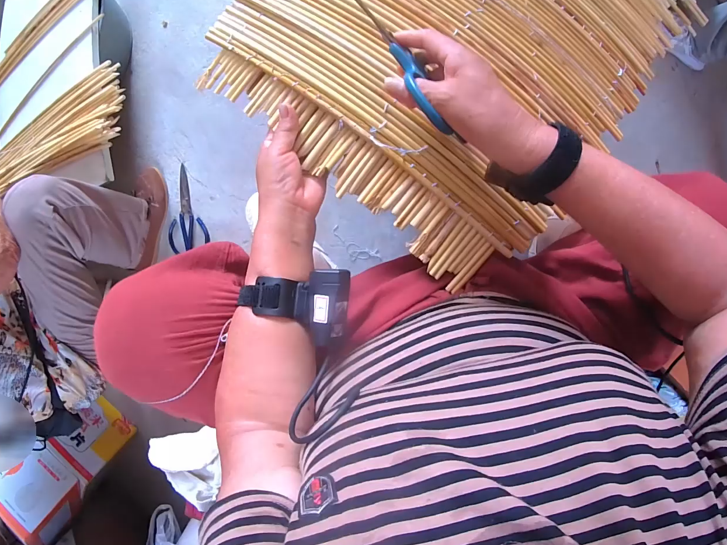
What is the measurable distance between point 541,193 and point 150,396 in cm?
39.0

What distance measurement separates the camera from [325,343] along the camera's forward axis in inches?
12.55

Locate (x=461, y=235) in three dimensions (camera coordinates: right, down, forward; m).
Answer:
(0.103, -0.038, 0.365)

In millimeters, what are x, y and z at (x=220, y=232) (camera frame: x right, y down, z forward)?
(-300, -84, 710)

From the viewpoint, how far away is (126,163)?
2.319ft

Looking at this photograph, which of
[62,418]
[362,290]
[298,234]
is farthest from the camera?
[62,418]

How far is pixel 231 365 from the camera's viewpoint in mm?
309

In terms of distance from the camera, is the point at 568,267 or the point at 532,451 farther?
the point at 568,267

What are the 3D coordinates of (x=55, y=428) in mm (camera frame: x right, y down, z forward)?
(-573, 300, 438)

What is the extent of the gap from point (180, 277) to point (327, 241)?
394mm

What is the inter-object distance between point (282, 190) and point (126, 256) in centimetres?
50.2

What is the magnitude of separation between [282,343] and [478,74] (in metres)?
0.27

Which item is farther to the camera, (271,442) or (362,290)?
(362,290)

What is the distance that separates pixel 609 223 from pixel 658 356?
0.21m

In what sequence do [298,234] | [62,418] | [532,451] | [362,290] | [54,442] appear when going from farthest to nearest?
1. [54,442]
2. [62,418]
3. [362,290]
4. [298,234]
5. [532,451]

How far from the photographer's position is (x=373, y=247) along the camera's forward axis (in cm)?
69.5

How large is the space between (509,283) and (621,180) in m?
0.19

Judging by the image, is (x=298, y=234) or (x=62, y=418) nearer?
(x=298, y=234)

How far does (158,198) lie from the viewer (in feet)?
2.23

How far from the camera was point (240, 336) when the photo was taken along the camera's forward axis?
314 mm

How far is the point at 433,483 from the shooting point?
169 millimetres

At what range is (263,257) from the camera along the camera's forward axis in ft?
1.08

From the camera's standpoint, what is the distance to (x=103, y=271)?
2.867 feet
